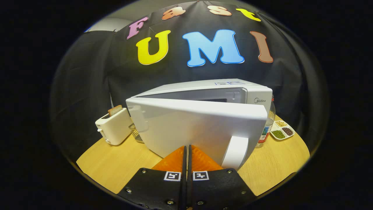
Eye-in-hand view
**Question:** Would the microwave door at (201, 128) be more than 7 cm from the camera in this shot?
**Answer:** yep

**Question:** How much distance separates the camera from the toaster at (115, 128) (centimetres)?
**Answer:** 36.3

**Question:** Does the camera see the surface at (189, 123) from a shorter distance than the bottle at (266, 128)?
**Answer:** yep

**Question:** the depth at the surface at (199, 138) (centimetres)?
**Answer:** 13.1

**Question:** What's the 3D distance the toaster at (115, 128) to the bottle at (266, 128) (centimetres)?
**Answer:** 62.3

